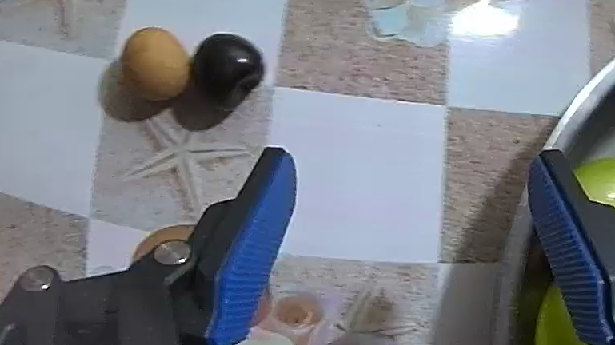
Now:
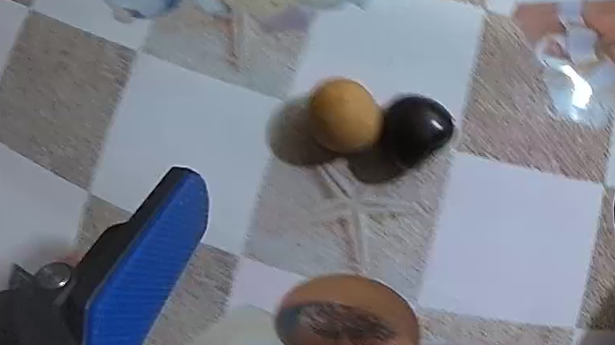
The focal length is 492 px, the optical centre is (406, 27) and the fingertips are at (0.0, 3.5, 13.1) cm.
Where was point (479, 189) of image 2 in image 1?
[306, 123]
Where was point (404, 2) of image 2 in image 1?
out of view
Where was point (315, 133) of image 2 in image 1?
[133, 86]
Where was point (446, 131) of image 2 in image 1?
[254, 65]
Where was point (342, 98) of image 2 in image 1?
[145, 46]
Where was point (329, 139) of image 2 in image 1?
[142, 88]
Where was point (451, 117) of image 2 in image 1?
[259, 51]
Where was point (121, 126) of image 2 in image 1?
out of view
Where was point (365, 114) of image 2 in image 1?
[168, 58]
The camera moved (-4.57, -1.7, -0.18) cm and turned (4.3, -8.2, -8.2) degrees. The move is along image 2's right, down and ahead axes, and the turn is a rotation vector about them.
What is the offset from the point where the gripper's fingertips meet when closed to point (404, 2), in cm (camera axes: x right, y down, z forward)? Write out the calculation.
Match in image 1: out of view, so can't triangulate
Depth by eye: about 20.3 cm
Right of the camera = (x - centre x) * depth / focal length = (404 - 406) * 20.3 / 492 = -0.1 cm
Down from the camera = (y - centre y) * depth / focal length = (2 - 27) * 20.3 / 492 = -1.0 cm
Offset = (right, down, depth) - fingertips = (-0.1, -1.0, 20.3) - (0.0, 3.5, 13.1) = (-0.1, -4.5, 7.2) cm
Would closing now pinch that exact spot? no
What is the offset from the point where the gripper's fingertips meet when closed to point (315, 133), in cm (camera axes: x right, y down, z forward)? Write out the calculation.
Match in image 1: (133, 86)
Lens distortion: too large to triangulate
Depth by eye: about 16.6 cm
Right of the camera: about -3.2 cm
Down from the camera: about 3.7 cm
Offset = (right, down, depth) - fingertips = (-3.2, 3.7, 16.6) - (0.0, 3.5, 13.1) = (-3.2, 0.2, 3.5) cm
Would closing now pinch that exact spot? no
